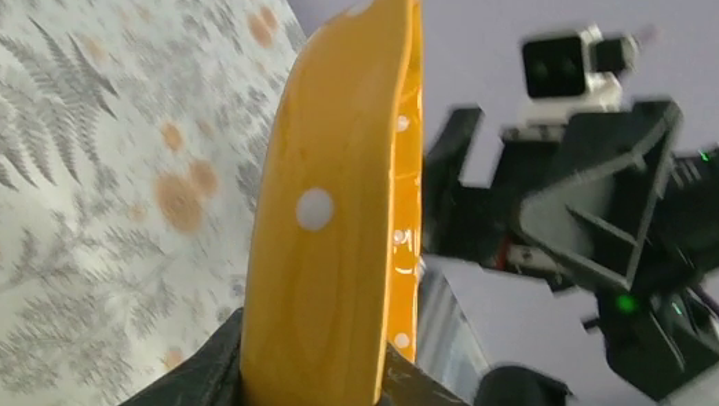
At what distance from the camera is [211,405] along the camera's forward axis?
0.082 meters

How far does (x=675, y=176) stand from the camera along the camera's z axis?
0.380 m

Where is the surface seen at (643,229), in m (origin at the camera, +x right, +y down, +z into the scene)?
(0.140, 0.014, 0.304)

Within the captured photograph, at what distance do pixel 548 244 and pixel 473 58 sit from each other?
1.610ft

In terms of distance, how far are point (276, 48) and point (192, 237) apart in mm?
302

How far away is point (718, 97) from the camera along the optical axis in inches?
26.58

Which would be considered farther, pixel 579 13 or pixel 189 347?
pixel 579 13

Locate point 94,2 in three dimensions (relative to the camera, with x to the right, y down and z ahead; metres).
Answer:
(-0.192, -0.145, 0.421)

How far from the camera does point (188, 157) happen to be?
1.461 feet

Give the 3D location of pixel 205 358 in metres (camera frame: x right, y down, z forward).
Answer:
(-0.028, 0.028, 0.102)

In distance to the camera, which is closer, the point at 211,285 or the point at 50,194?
the point at 50,194

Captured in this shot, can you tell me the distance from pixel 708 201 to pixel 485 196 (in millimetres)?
127

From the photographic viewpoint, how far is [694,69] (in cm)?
67.2

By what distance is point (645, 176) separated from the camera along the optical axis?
31.0cm

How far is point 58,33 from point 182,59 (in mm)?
121

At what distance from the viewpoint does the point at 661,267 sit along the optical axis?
0.384 m

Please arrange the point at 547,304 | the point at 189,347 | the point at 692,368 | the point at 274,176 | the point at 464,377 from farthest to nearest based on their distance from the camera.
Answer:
the point at 547,304, the point at 464,377, the point at 692,368, the point at 189,347, the point at 274,176

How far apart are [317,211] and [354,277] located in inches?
0.46

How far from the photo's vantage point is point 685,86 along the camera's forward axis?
680mm

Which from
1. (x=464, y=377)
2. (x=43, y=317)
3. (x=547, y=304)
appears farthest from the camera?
(x=547, y=304)

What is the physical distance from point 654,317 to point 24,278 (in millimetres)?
380

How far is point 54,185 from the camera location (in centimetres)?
32.8

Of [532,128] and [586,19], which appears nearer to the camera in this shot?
[532,128]
